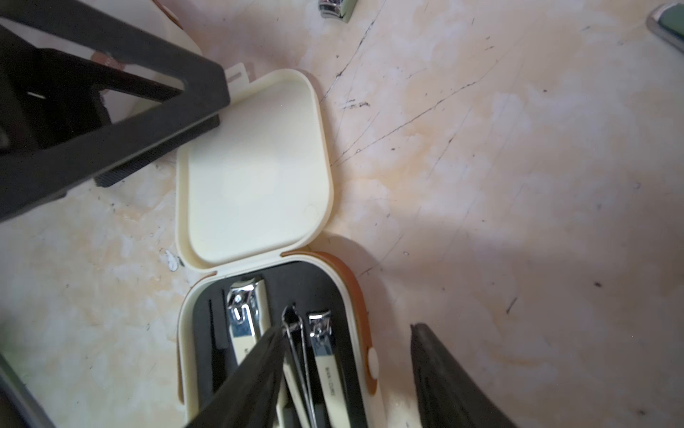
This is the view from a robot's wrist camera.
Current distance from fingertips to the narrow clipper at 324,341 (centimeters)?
about 2.8 cm

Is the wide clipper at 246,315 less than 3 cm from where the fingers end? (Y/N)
N

